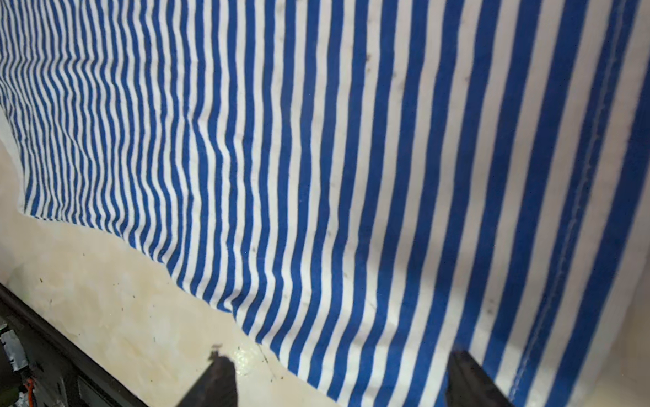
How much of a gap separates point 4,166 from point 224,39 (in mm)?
285

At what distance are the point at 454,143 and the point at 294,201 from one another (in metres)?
0.06

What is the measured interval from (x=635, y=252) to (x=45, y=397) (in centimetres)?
43.8

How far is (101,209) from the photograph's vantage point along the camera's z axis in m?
0.23

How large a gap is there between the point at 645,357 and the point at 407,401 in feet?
0.24

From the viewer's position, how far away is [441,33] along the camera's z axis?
94 mm

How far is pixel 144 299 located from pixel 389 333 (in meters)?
0.16

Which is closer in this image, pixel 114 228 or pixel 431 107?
pixel 431 107

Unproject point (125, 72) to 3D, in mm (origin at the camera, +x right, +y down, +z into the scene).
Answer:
(-96, -60, 179)

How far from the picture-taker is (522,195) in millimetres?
95

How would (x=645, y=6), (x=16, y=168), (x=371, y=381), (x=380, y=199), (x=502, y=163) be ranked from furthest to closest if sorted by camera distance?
(x=16, y=168) > (x=371, y=381) > (x=380, y=199) > (x=502, y=163) > (x=645, y=6)

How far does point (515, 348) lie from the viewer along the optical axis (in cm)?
10.8

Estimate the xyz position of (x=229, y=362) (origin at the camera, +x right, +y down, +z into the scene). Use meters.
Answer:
(-0.023, 0.036, 0.097)

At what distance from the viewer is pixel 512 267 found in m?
0.10

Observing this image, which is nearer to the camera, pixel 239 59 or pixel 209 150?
pixel 239 59

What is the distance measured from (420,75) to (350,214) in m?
0.05

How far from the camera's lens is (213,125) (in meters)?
0.15

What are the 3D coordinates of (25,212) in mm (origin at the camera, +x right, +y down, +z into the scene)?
(-237, 5, 307)

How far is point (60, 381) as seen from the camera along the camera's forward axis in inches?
12.48

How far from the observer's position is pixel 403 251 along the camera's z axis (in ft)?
0.39

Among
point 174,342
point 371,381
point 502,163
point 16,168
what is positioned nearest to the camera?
point 502,163

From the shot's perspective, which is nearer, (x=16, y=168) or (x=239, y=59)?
(x=239, y=59)

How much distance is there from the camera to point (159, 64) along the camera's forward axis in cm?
16.4
